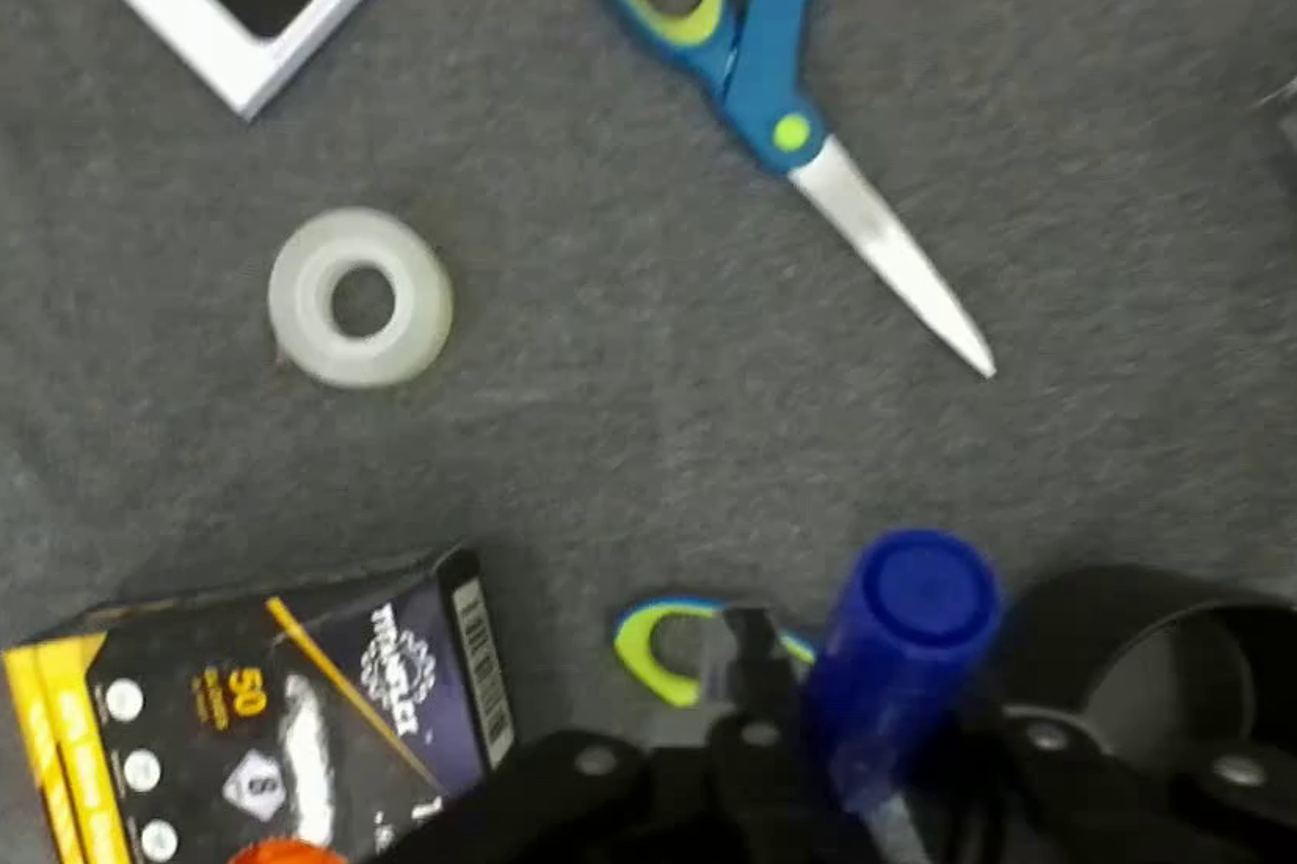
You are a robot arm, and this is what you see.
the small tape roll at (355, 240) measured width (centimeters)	5.6
